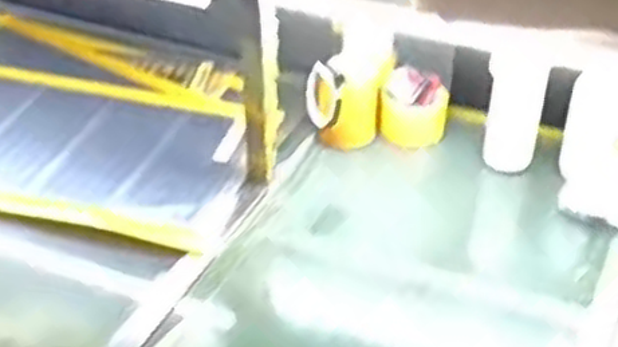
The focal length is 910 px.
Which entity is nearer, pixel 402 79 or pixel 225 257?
pixel 225 257

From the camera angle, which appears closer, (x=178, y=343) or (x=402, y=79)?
(x=178, y=343)

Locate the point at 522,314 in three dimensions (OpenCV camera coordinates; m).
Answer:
(0.256, 0.169, 1.072)

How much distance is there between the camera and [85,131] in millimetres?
1253

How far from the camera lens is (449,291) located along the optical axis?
112.5 cm

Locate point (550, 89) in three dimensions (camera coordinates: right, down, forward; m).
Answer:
(0.325, -0.113, 1.221)

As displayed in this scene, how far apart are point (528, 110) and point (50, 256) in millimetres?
660

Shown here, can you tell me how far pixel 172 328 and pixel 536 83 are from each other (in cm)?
59.5

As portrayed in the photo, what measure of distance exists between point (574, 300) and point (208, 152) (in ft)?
1.664

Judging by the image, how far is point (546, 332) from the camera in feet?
3.417

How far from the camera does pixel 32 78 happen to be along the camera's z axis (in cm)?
134.3

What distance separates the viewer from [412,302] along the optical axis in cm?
111.1

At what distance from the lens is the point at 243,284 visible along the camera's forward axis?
1069 mm

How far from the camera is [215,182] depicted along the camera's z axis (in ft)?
3.834

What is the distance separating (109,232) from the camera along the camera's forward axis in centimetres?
108.8

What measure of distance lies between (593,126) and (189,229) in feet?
1.832

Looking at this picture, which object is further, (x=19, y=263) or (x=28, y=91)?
(x=28, y=91)

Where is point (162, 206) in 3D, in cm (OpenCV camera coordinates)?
(-17.8, 4.2, 111.9)

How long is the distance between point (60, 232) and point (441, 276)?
47.9cm

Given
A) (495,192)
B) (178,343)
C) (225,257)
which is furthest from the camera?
(495,192)

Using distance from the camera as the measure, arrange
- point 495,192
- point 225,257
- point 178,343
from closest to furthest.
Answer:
point 178,343
point 225,257
point 495,192

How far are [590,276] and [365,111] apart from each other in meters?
0.393

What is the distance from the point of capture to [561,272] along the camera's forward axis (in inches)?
43.90
